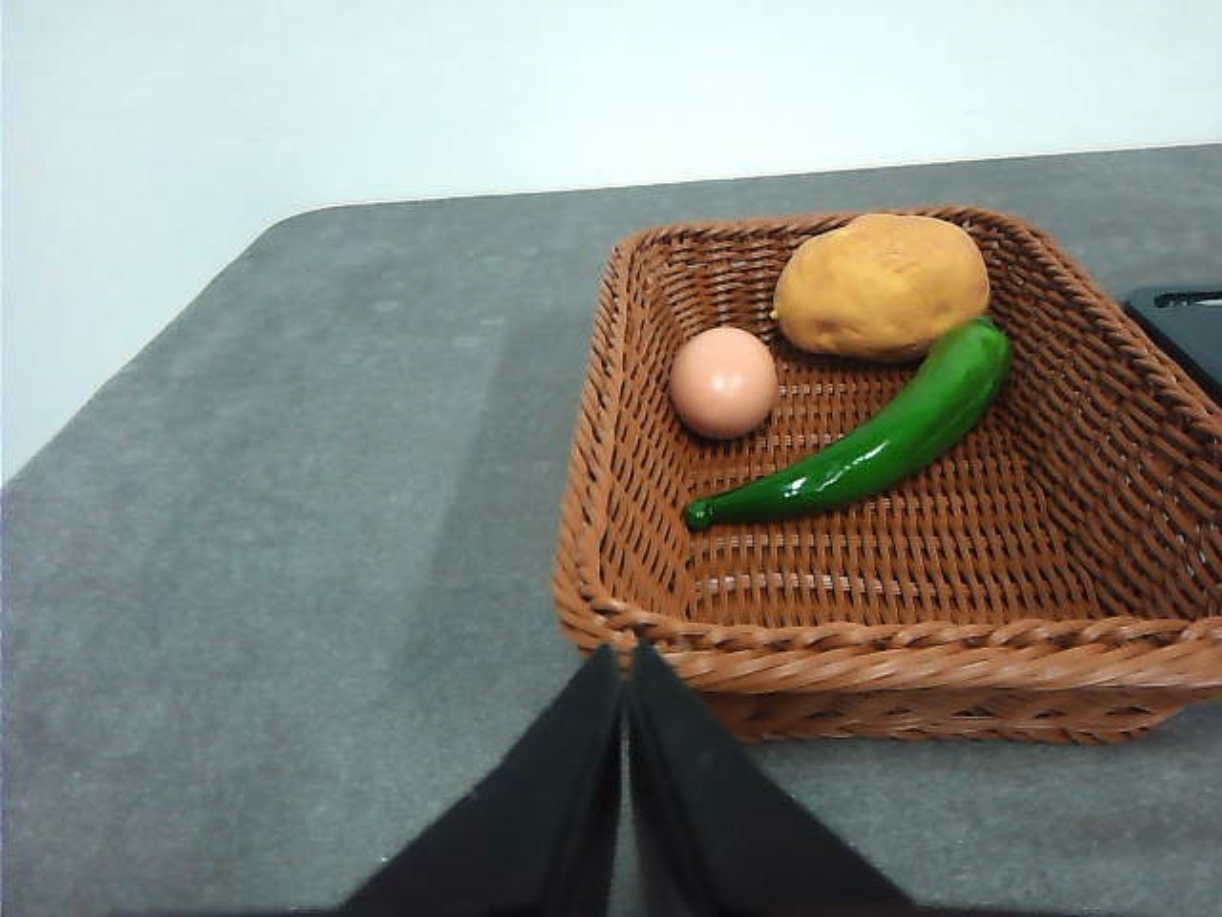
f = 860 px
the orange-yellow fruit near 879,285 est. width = 6.4cm
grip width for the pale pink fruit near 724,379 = 4.4cm
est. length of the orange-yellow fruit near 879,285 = 9.1cm
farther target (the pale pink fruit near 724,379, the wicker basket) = the pale pink fruit
